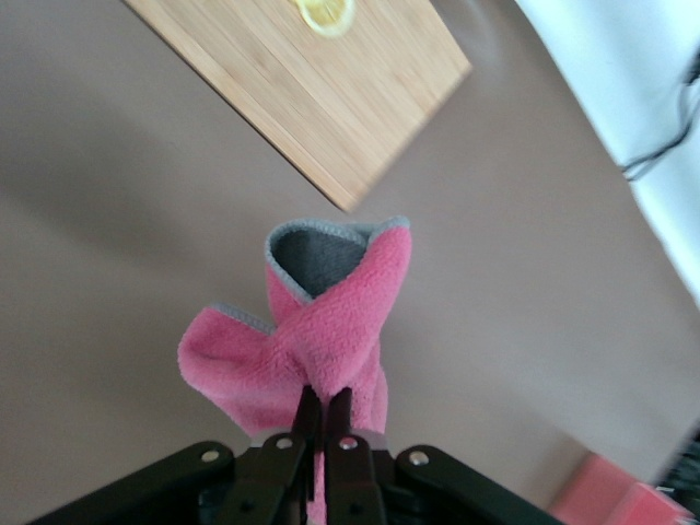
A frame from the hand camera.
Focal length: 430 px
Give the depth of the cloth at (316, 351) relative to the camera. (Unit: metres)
0.146 m
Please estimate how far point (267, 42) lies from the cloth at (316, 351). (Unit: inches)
15.0 in
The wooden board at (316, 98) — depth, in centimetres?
45.8 cm
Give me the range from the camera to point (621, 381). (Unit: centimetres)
87.7 cm
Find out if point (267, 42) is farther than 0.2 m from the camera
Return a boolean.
true
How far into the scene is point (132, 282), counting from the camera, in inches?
17.5 in
